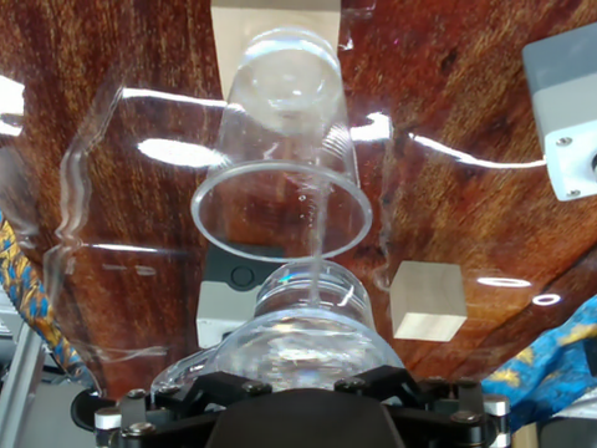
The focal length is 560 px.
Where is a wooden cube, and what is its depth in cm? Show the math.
Position in the image: (428, 294)
Edges: (428, 263), (428, 340)
Size in the image = 340 - 263 = 77 px
Real size ≈ 8.1 cm
Depth = focal length * real size / size in the image = 560 * 8.1 / 77 = 58.9 cm
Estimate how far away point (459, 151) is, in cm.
42.7
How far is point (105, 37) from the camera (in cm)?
34.5
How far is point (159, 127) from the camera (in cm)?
41.2
